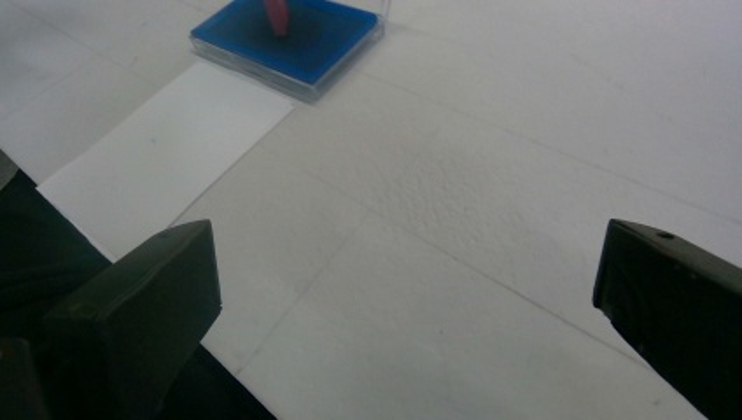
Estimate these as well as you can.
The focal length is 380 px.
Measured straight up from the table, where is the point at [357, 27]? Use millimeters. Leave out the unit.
17
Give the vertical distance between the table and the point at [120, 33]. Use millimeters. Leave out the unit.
0
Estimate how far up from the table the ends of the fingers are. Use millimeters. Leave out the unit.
85
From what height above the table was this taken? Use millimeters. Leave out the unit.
184
